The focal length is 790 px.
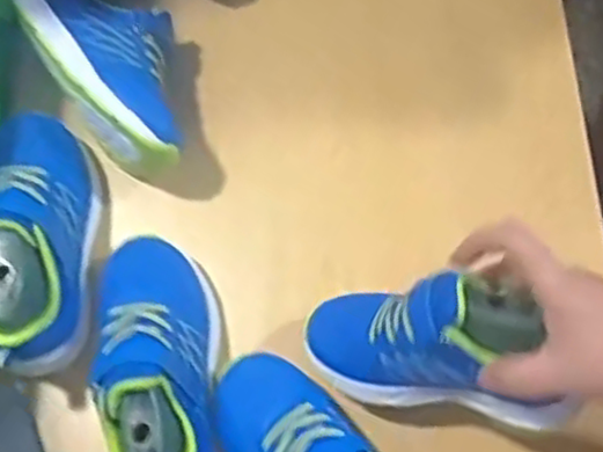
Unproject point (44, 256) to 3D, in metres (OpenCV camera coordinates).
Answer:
(-0.170, 0.020, 0.548)

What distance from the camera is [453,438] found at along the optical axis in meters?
0.559

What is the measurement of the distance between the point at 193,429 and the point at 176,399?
2.5 cm

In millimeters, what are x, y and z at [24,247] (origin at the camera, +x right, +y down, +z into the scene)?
(-179, 13, 537)

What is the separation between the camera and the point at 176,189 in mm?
627

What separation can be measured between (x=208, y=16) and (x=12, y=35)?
159 millimetres

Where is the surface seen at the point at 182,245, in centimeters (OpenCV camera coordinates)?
(-9.5, 1.5, 65.1)

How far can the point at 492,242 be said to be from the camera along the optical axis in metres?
0.473

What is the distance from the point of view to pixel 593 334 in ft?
1.432

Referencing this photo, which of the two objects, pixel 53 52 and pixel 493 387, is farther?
pixel 53 52

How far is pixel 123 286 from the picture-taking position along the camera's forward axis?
0.578m

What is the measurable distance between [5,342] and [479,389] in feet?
0.999

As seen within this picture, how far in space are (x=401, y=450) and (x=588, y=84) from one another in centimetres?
104.7

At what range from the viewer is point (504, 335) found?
470 millimetres

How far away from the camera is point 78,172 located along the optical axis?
60.6cm

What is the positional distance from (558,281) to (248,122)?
1.017 feet

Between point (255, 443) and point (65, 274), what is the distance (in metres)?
0.176

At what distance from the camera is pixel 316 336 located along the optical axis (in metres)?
0.547

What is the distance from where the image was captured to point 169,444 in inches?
19.73
